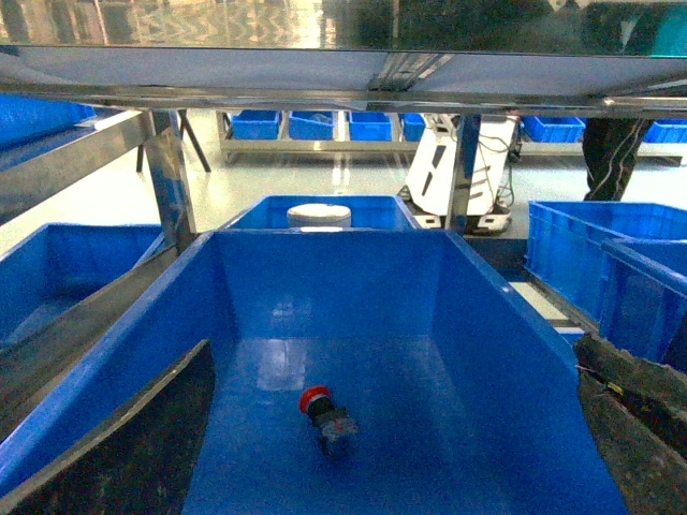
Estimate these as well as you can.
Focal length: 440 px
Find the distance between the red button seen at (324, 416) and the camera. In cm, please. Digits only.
44.4
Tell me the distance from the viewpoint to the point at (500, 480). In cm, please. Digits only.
40.6
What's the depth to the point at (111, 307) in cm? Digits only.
74.5
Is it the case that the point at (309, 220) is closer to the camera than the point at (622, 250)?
Nope.
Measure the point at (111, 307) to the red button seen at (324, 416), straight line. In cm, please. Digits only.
49.7
